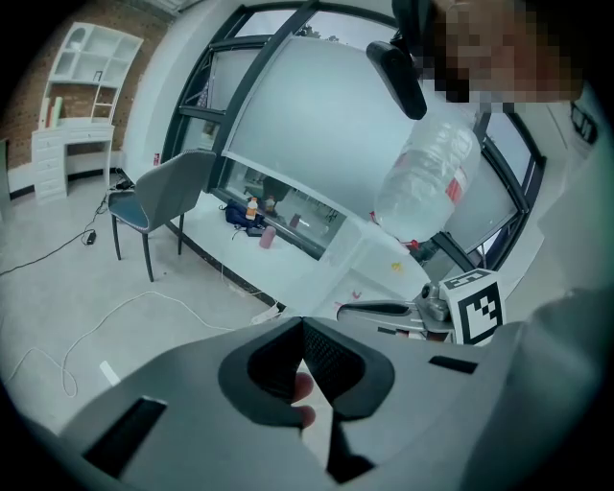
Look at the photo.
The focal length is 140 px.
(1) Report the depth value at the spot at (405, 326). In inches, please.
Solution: About 5.0in
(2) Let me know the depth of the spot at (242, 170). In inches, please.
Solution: About 46.4in
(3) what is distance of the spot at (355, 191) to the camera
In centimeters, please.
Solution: About 93.5cm
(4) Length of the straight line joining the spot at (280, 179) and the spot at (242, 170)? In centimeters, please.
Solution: About 45.4cm
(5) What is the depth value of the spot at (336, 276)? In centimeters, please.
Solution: About 41.9cm
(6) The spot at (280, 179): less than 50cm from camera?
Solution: No
